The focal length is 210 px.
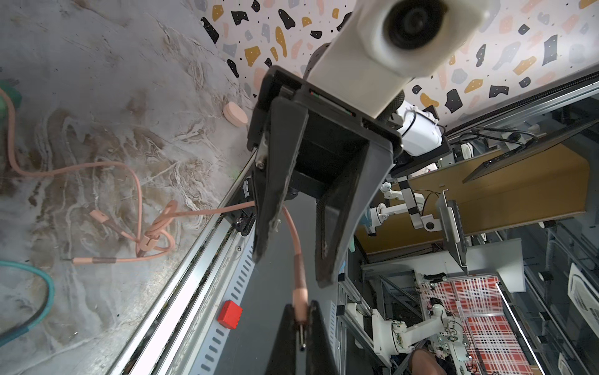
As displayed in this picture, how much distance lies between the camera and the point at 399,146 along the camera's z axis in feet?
0.477

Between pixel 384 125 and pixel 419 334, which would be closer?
pixel 384 125

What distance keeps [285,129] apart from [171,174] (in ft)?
0.981

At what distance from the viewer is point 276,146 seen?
0.108m

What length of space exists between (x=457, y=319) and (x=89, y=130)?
105.2 centimetres

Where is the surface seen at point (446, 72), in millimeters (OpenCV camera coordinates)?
(390, -298, 544)

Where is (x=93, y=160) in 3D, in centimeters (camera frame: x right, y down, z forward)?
(-25.0, -4.1, 25.8)

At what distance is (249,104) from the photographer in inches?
23.47

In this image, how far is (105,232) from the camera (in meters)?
0.248

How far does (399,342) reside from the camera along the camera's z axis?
77.7 centimetres

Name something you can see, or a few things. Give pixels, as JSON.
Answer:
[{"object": "pink cable plug", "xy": [300, 300]}]

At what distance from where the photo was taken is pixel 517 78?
52.8 centimetres

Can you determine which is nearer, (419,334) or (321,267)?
(321,267)

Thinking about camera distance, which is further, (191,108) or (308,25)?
(308,25)

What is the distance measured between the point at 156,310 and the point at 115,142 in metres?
0.216

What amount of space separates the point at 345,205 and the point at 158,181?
0.310 m

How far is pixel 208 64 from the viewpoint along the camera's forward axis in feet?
1.619

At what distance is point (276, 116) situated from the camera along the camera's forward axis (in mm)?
112
